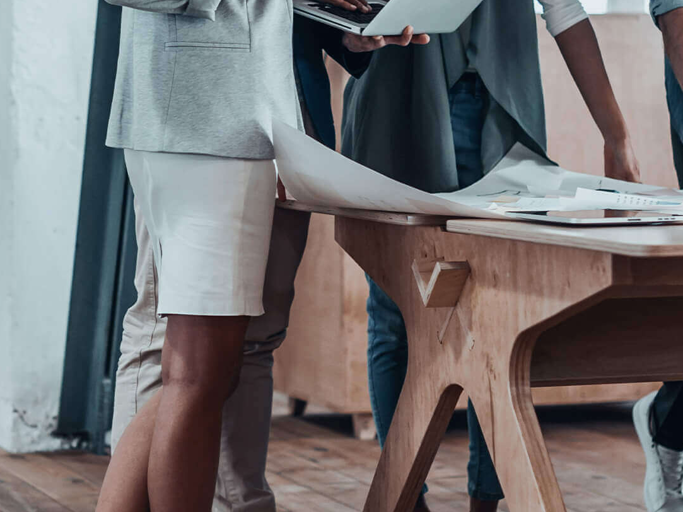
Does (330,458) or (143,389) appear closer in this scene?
(143,389)

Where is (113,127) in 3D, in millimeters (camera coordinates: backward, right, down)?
(-2123, -315, -178)

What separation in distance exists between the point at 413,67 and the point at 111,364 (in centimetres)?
146

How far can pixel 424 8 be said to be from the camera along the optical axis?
6.83 feet

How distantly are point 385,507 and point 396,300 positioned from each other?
0.98 feet

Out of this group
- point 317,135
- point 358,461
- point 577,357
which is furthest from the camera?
point 358,461

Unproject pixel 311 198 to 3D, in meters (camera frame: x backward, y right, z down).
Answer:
(-2.13, -0.04, -0.08)

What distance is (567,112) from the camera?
161 inches

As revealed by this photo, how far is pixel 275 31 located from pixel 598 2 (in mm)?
8992

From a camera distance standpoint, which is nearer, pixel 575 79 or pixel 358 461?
pixel 575 79

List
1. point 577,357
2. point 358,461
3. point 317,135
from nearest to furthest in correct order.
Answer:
point 577,357
point 317,135
point 358,461

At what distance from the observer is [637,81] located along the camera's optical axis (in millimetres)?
4120

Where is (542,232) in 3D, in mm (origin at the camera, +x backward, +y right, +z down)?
(-1690, 215, -25)

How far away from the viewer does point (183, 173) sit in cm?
204

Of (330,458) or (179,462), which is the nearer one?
(179,462)

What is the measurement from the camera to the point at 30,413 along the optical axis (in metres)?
3.70

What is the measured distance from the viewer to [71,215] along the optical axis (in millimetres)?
3718

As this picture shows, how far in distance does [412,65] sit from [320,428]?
1.76 m

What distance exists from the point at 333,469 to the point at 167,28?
1.74 m

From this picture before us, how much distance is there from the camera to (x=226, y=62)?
2.03 m

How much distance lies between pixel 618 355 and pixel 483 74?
0.72 metres

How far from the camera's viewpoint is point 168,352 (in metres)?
2.11

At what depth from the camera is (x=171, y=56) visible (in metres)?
2.02
